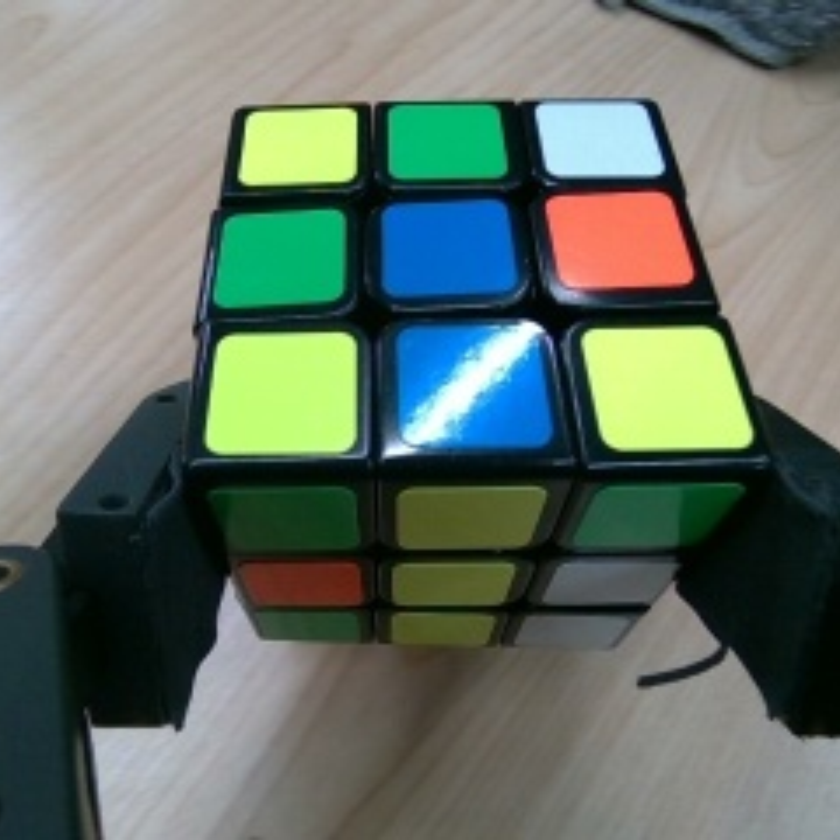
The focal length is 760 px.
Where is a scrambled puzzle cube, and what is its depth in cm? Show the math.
Position in the image: (477, 446)
Edges: (197, 372), (743, 372)
Apparent size = 743 - 197 = 546 px
True size ≈ 5.1 cm
Depth = focal length · true size / apparent size = 760 · 5.1 / 546 = 7.1 cm
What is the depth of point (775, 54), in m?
0.233
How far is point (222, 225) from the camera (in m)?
0.081
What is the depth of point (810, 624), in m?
0.063
